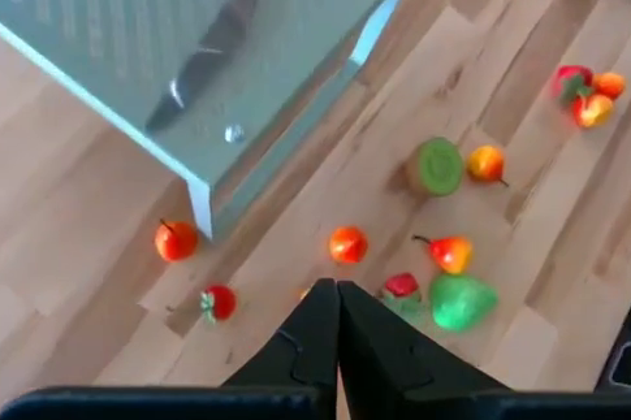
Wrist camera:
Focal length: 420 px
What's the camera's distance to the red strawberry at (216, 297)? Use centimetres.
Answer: 31.6 cm.
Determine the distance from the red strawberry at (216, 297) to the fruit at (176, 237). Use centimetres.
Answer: 5.4 cm.
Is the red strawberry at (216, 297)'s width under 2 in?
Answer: Yep.
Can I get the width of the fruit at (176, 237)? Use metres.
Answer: 0.031 m.
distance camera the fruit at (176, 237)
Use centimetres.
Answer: 31.4 cm.
